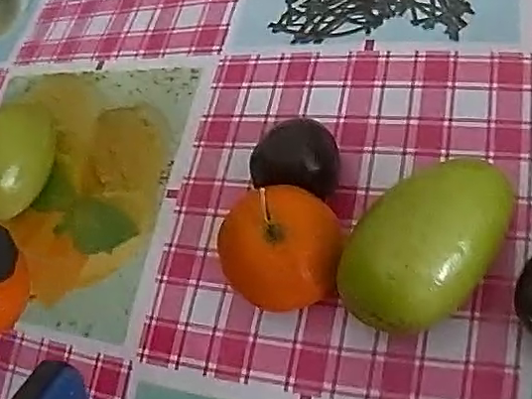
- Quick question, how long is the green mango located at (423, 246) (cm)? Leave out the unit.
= 5
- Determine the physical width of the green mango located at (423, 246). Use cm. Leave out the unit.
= 3
